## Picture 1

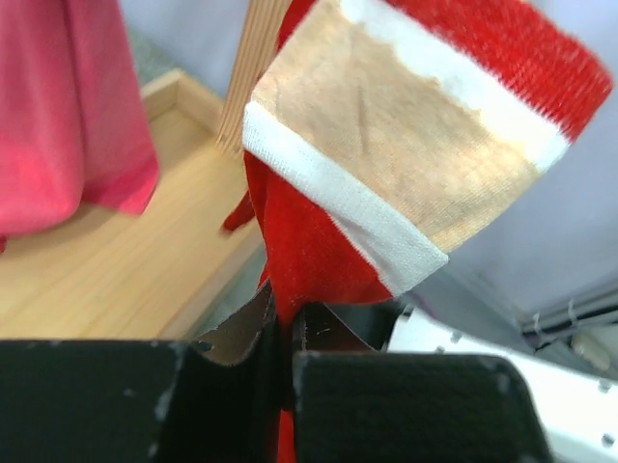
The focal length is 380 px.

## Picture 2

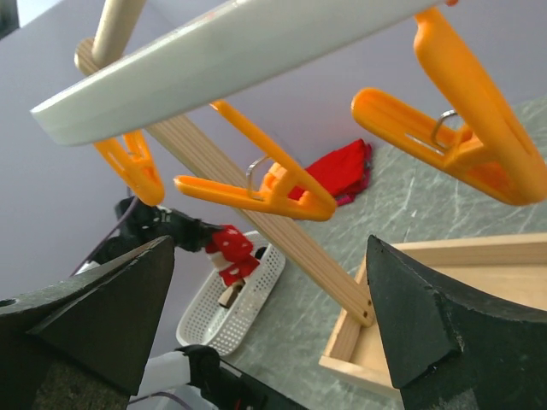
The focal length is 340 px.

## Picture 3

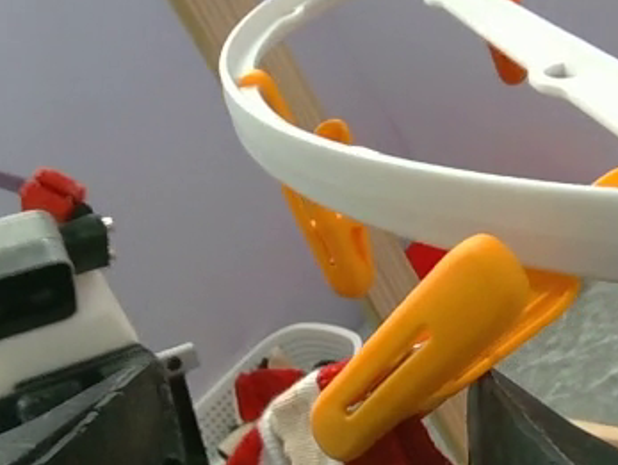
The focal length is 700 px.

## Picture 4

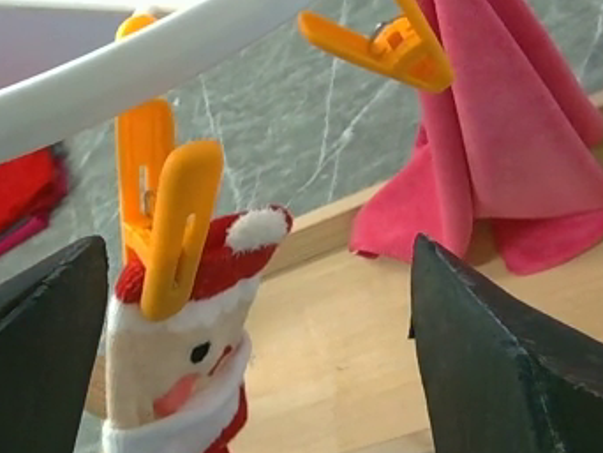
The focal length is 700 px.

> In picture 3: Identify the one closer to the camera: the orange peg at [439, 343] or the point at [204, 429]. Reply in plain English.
Looks like the orange peg at [439, 343].
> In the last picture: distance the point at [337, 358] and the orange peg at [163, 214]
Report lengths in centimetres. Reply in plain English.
It's about 46.9 cm.
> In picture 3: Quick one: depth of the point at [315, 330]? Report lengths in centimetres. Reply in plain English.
101.2 cm, roughly.
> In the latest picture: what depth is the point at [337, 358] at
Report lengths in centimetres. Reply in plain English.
About 60.9 cm from the camera.
